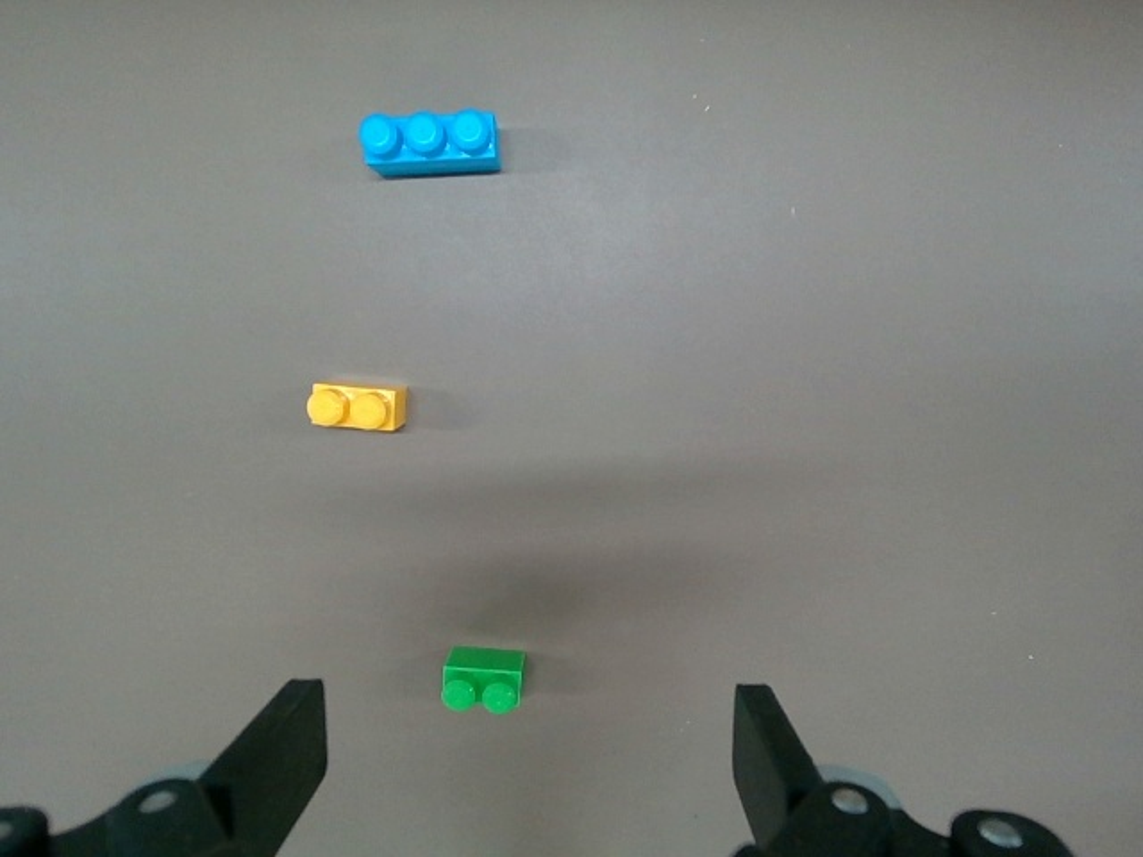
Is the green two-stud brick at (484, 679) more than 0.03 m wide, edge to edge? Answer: Yes.
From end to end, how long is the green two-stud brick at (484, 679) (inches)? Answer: That's around 2.6 in.
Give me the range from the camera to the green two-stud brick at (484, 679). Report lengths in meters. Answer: About 0.558 m from the camera.
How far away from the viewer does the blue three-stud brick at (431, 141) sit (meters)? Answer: I'd estimate 0.481 m.
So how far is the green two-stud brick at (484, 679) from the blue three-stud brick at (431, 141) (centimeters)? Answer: Close to 41.0 cm.
